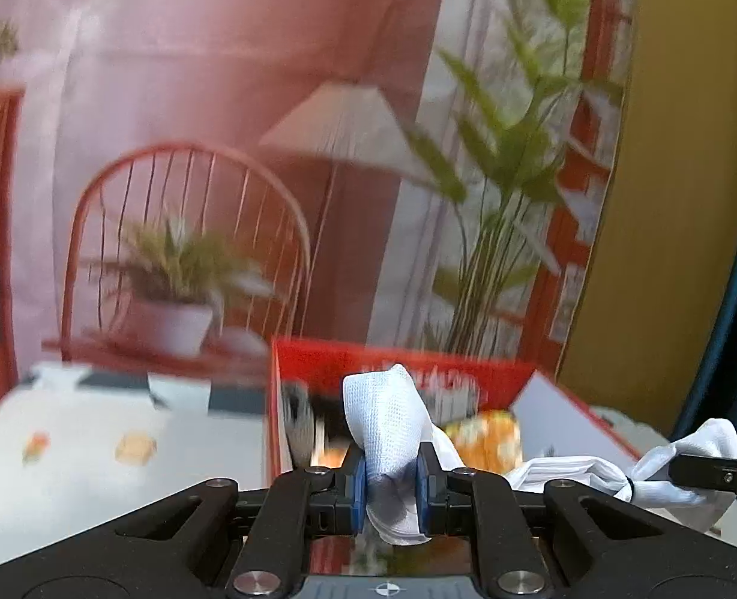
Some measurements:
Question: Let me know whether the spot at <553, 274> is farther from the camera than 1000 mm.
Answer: no

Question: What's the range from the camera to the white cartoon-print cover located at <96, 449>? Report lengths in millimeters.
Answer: 376 mm

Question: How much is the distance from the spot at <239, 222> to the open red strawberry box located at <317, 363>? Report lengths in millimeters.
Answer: 308 mm

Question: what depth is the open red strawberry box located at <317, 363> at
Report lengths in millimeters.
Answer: 430 mm

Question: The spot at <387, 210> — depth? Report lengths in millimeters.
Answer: 676 mm

